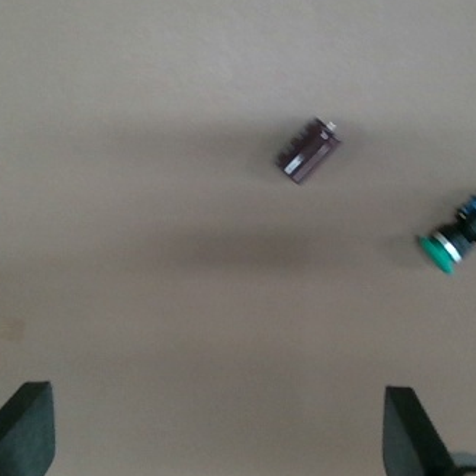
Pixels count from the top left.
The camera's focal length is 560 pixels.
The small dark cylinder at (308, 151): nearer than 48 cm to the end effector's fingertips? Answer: yes
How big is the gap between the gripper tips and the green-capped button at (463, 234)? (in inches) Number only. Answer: 13.9
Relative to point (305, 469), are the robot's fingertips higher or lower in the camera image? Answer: higher
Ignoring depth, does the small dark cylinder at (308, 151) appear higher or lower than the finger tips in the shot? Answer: higher
